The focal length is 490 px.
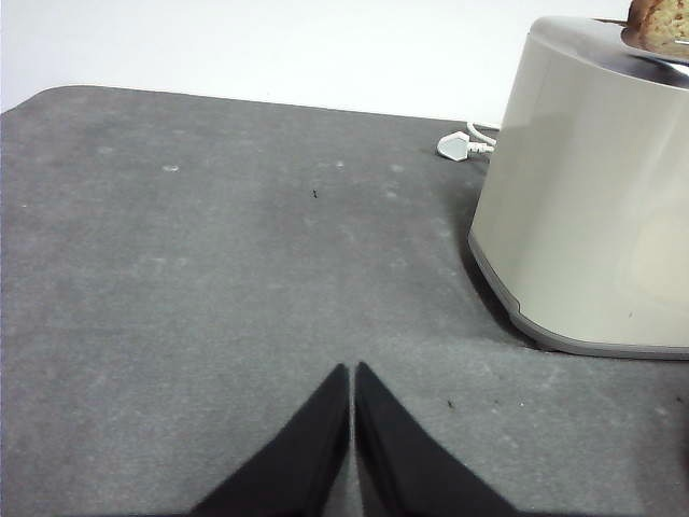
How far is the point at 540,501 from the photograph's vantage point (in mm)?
234

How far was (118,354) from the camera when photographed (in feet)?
0.911

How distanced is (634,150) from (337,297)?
0.651 feet

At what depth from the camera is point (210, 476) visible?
225 mm

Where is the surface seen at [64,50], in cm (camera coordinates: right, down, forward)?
(-37.8, -27.4, 64.2)

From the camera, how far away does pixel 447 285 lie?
373 millimetres

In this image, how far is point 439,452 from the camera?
81 millimetres

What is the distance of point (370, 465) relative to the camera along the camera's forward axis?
9.8 cm

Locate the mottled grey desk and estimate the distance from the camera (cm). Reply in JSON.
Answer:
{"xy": [216, 270], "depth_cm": 35.4}

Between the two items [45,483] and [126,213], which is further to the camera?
[126,213]

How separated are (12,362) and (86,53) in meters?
0.531

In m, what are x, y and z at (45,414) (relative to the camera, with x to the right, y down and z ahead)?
(-0.151, 0.076, 0.241)

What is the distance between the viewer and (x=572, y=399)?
291 mm

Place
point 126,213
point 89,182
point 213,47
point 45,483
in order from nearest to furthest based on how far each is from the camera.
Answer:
point 45,483 → point 126,213 → point 89,182 → point 213,47

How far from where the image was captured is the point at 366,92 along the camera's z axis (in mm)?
714

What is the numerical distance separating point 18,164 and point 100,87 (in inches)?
10.11

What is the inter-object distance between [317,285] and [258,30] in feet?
1.490

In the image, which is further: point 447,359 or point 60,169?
point 60,169

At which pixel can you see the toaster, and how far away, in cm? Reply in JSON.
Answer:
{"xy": [587, 206], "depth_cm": 26.1}
